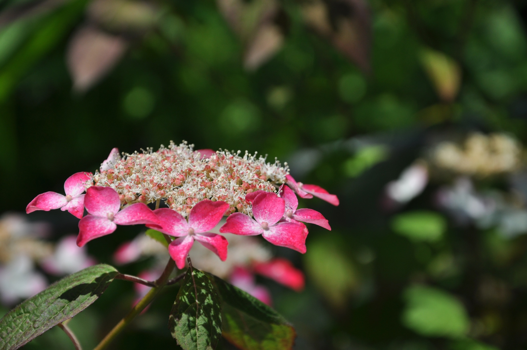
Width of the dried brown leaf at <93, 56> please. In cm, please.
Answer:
4.0 centimeters
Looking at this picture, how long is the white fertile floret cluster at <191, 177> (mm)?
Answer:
70 millimeters
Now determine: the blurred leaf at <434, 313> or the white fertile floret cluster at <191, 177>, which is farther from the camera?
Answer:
The blurred leaf
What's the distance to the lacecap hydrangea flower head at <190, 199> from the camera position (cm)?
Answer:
21.0 centimeters
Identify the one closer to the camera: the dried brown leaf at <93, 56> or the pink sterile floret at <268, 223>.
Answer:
The pink sterile floret
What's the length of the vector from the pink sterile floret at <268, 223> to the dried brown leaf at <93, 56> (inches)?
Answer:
8.4 inches
